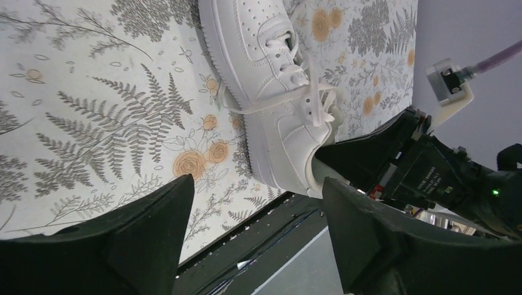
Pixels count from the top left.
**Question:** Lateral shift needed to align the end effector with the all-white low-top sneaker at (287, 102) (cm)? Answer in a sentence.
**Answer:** To be in line with the all-white low-top sneaker at (287, 102), the fingertips should slide 2.8 cm right.

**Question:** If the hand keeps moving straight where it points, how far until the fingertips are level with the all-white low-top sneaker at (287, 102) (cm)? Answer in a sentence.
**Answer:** Only counting the approach direction, the all-white low-top sneaker at (287, 102) is forward of the fingertip plane by 13.8 cm.

